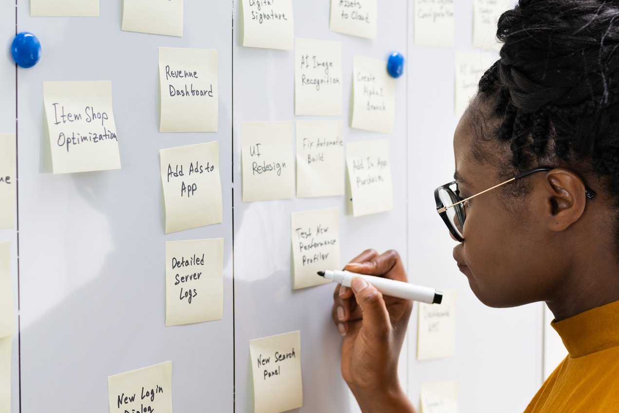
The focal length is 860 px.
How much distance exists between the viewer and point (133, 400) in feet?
3.28

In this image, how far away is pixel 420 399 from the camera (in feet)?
4.42

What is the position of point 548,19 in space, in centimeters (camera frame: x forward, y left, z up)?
(88, -24, 19)

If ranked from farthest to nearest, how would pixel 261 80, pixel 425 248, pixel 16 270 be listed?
1. pixel 425 248
2. pixel 261 80
3. pixel 16 270

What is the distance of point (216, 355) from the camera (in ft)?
3.57

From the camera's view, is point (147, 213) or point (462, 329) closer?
point (147, 213)

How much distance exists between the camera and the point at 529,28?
88cm

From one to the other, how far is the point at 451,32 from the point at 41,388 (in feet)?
2.72

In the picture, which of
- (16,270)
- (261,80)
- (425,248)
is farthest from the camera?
(425,248)

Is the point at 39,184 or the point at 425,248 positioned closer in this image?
the point at 39,184

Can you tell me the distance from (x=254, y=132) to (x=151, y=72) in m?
0.17

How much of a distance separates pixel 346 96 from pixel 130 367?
488 mm

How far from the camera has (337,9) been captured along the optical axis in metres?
1.19

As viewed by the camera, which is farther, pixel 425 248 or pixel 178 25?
pixel 425 248

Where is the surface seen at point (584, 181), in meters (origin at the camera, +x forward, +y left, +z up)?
(0.89, -0.28, 0.03)

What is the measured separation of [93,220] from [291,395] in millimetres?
395

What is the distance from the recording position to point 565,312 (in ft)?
3.20

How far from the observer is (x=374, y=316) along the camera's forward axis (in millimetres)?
1162

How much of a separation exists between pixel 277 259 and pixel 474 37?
525mm

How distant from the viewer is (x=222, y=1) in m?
1.06

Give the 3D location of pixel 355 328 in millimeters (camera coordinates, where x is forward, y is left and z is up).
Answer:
(1234, -65, -176)

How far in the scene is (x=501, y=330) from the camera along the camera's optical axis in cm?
148

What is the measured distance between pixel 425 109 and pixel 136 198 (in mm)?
535
